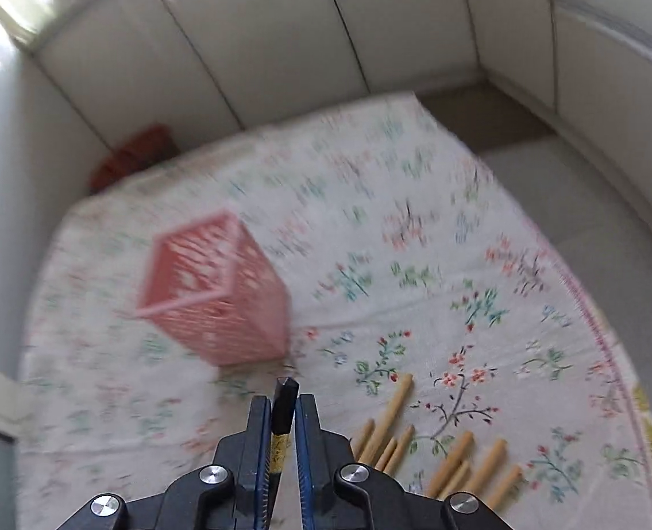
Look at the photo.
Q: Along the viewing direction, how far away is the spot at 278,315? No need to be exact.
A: 27cm
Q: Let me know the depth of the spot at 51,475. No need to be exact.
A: 24cm
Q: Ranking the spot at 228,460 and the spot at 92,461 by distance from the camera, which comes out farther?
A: the spot at 92,461
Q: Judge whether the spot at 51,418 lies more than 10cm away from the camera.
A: yes
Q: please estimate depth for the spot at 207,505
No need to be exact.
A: 6cm
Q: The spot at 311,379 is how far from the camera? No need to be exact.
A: 25cm
